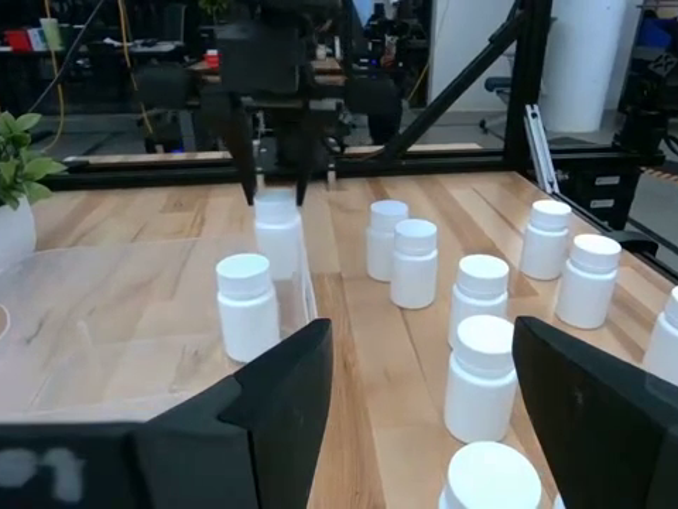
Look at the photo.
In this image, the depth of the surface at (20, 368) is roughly 13.8 in.
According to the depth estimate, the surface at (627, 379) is 2.6 in from the camera.
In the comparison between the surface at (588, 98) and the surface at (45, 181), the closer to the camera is the surface at (45, 181).
